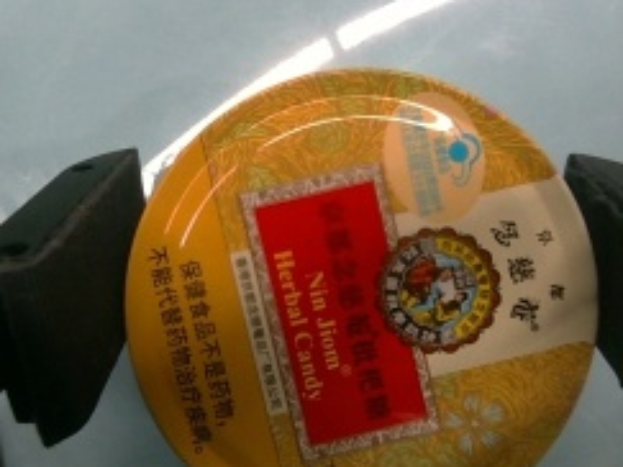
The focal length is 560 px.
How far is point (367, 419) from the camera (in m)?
0.083
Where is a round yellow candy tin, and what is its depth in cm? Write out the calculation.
Location: (360, 298)
Edges: (126, 304), (593, 304)
Size in the image = 593 - 126 = 467 px
Physical size ≈ 6.5 cm
Distance = focal length × physical size / size in the image = 560 × 6.5 / 467 = 7.8 cm
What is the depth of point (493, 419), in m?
0.078
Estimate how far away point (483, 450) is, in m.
0.078
